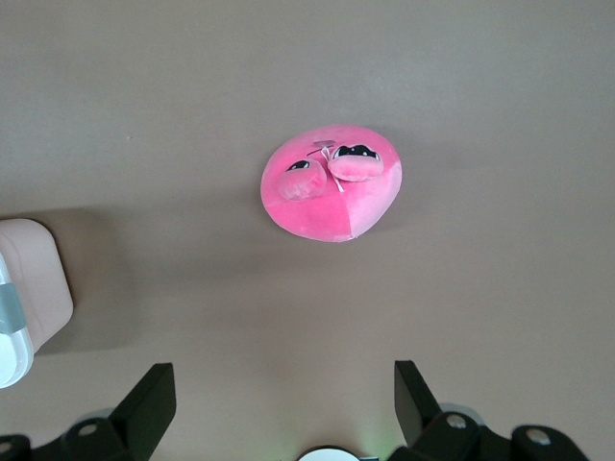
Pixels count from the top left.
The distance from the surface at (335, 433) to the surface at (424, 213) is 44 centimeters.
Measured from the camera, the surface at (49, 276) is 57 centimeters away.
Judging by eye, the surface at (301, 181) is 37 centimeters from the camera.
